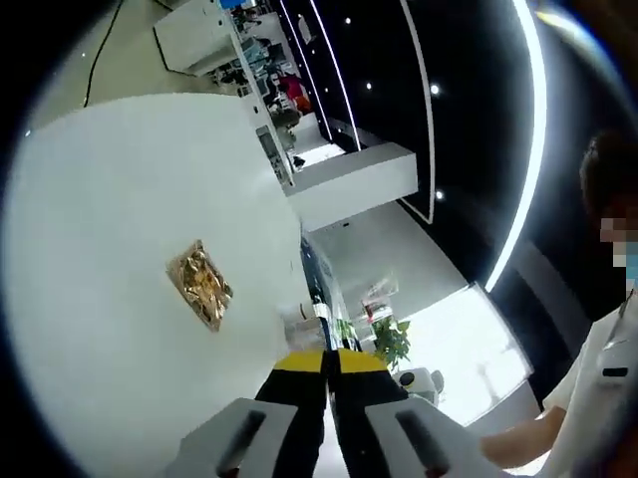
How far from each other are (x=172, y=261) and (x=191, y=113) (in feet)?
0.785

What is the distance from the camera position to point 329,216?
300.2cm

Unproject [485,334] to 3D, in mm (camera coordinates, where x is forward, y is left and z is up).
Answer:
(2090, -2116, -1101)

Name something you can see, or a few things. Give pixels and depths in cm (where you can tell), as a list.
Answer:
- gold foil packet (201, 285): 15.1 cm
- white table (110, 250)

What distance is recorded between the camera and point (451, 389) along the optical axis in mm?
1817

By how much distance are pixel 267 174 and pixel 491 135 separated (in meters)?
2.238

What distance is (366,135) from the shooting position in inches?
161.83

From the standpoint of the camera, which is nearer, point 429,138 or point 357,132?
point 429,138

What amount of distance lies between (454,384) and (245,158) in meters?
2.882

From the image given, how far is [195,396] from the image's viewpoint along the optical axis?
87 mm

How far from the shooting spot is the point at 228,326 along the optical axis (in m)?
0.166

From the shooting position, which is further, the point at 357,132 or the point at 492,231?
the point at 357,132

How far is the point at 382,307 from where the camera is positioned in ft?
1.134

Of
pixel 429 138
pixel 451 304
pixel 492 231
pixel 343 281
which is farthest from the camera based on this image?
pixel 343 281

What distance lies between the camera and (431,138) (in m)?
2.256

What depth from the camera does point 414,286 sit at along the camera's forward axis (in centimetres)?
282.2

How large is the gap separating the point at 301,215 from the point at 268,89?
2.545 metres

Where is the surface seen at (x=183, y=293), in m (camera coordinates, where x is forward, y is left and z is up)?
(0.125, 0.105, -0.030)
